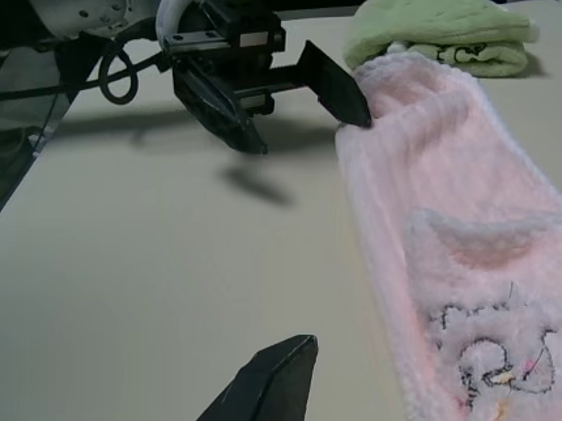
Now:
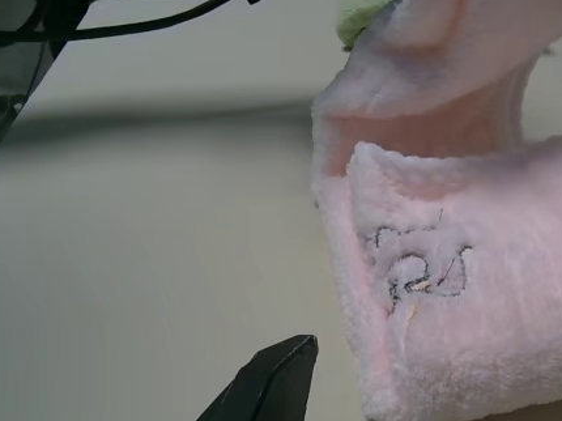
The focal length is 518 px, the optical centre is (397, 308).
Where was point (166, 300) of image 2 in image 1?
[191, 304]
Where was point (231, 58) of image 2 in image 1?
hidden
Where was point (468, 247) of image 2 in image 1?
moved
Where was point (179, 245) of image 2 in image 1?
[202, 256]
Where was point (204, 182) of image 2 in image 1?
[223, 199]
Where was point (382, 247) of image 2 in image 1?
moved
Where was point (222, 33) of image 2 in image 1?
hidden
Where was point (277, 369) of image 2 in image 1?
on the gripper
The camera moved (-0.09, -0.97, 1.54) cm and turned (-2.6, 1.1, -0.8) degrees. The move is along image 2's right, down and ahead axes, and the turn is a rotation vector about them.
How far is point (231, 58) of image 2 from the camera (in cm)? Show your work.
In image 1: hidden, so can't triangulate
Depth ≈ 42.0 cm
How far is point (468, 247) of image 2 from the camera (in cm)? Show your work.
In image 1: it moved, so can't triangulate
Depth ≈ 17.8 cm
